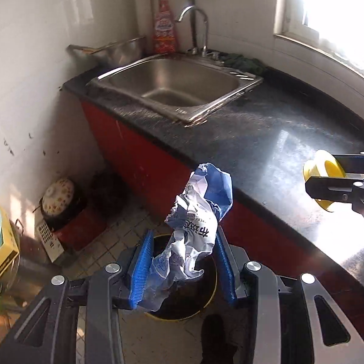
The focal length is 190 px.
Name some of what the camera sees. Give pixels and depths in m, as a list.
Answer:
- black counter (256, 135): 0.342 m
- steel sink (177, 83): 0.722 m
- crumpled blue-and-white paper wrapper (195, 220): 0.102 m
- spool (321, 174): 0.120 m

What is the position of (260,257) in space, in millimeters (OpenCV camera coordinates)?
(203, 192, 423)

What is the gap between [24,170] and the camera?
2.240 ft

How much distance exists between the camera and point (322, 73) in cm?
39.4

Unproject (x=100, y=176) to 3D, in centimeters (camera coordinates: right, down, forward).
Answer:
(-47.6, -3.4, 101.5)

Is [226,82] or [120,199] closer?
[226,82]

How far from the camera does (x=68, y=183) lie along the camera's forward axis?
82.3 centimetres

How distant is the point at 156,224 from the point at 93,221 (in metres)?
0.35

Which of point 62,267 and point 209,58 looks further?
point 62,267

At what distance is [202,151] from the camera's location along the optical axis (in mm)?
316

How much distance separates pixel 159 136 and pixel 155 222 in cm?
77.9

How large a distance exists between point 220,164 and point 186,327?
83.0cm

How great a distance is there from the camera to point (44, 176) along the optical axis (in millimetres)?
795

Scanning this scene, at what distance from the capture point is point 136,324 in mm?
702

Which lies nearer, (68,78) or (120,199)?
(68,78)

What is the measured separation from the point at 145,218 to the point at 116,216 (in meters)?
0.18

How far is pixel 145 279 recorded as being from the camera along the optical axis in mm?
83

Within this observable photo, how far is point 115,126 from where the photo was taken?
575 mm
